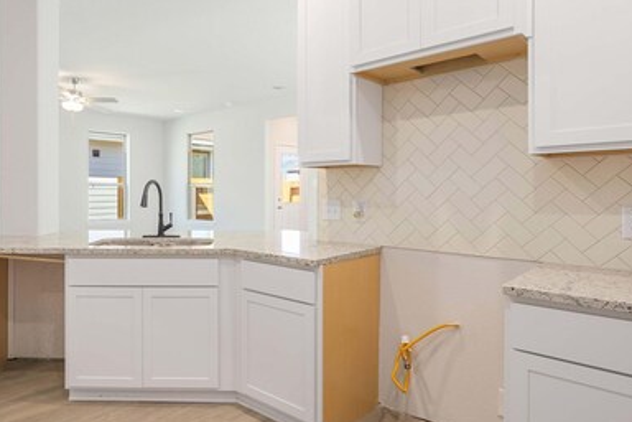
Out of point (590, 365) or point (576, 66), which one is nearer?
point (590, 365)

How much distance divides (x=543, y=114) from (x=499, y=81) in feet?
1.53

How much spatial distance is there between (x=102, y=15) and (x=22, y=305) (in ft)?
7.70

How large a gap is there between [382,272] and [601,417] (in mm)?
1215

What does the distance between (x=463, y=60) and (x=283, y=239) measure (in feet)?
4.44

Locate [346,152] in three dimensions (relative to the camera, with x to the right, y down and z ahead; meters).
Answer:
(0.14, -0.30, 2.49)

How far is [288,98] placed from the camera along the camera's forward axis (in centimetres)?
708

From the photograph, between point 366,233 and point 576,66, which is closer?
point 576,66

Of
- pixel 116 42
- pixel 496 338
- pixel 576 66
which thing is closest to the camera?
pixel 576 66

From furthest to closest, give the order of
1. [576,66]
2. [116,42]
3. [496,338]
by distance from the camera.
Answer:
[116,42], [496,338], [576,66]

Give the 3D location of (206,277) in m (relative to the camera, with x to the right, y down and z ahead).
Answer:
(-0.59, 0.35, 2.46)

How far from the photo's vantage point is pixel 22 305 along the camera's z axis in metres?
2.97

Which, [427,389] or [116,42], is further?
[116,42]

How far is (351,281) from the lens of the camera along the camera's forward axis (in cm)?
240

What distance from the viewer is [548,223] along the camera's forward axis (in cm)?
221

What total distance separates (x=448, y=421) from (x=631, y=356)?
1184 mm

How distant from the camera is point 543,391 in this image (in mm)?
1628

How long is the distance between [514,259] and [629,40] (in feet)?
3.13

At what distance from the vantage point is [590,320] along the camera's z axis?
1545 millimetres

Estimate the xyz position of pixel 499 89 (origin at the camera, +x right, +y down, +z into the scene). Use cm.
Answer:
(80, -55, 233)

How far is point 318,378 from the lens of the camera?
221 cm

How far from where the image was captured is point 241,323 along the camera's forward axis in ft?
8.13

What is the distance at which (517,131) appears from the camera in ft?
7.50
